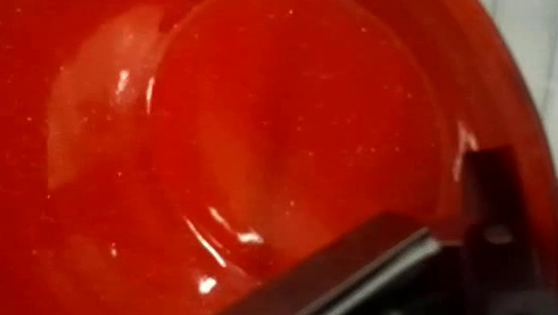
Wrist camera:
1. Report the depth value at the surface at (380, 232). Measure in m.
0.126
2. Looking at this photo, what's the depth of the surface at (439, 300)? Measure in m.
0.121
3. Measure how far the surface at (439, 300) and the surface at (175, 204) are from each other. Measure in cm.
10.8
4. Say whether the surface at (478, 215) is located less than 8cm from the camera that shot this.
no
